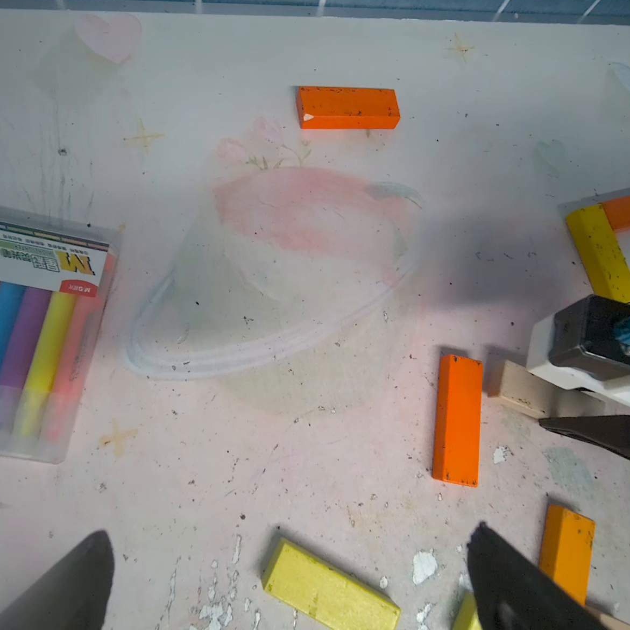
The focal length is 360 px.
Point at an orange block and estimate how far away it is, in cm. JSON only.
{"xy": [460, 375], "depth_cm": 27.8}
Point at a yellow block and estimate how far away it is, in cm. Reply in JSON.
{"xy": [589, 227], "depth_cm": 32.9}
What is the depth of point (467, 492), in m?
0.27
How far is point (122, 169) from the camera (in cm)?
28.5
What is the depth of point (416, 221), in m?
0.32
